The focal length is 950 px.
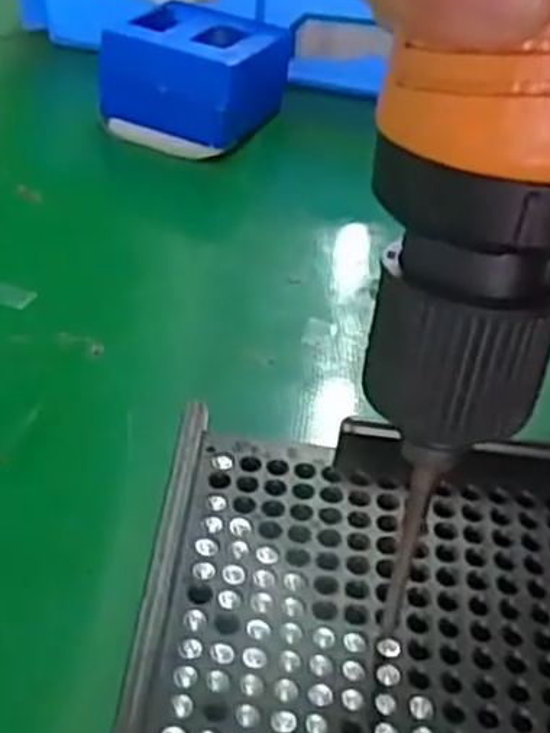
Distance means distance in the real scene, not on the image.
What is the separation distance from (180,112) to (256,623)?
20.4 cm

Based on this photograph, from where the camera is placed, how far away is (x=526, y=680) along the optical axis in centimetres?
17.1

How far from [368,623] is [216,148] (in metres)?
0.201

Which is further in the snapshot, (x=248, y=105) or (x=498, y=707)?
(x=248, y=105)

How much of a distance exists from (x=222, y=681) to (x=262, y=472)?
0.051 m

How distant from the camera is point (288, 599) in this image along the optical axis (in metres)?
0.179

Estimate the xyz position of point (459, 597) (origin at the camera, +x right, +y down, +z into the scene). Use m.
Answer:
(0.036, 0.045, 0.183)

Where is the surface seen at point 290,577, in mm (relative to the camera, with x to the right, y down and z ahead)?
(3, 41, 183)

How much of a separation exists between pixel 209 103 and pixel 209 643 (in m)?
0.204

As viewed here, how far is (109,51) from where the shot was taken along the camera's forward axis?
32.6 cm

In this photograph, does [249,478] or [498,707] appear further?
[249,478]

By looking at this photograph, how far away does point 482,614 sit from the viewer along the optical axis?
18.1 centimetres

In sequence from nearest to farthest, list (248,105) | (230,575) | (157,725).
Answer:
(157,725)
(230,575)
(248,105)

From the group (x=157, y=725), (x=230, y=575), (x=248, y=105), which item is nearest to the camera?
(x=157, y=725)

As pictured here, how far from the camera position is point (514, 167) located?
11.7 cm

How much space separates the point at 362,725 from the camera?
0.526 ft

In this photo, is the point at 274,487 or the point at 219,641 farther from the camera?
the point at 274,487

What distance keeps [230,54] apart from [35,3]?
10.5 cm

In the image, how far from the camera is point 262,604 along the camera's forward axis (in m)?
0.178

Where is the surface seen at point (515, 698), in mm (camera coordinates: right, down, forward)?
(43, 60, 168)

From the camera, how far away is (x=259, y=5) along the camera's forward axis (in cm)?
35.2

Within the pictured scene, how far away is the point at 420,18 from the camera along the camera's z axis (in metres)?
0.109
